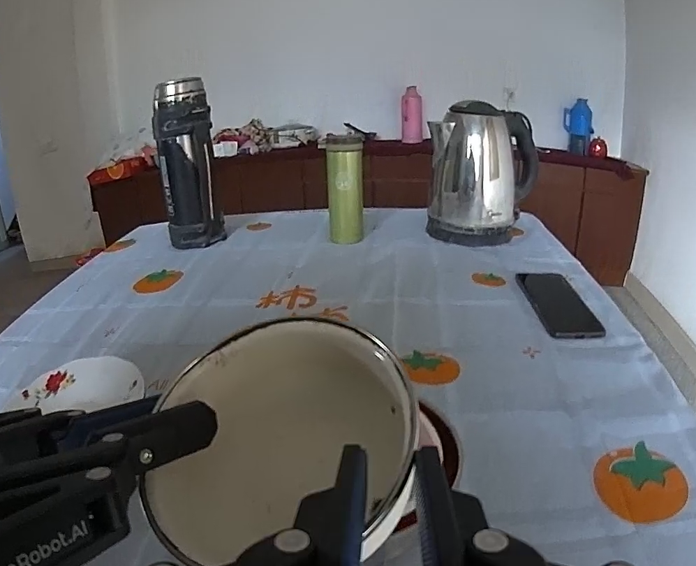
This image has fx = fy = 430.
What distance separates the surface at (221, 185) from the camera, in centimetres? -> Around 253.2 cm
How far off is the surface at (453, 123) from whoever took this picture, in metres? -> Around 0.667 m
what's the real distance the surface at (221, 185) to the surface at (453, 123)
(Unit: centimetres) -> Around 212.1 cm
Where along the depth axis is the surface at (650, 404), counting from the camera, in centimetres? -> Around 31.8 cm
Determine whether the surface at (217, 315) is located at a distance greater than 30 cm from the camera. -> Yes
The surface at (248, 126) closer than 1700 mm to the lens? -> No
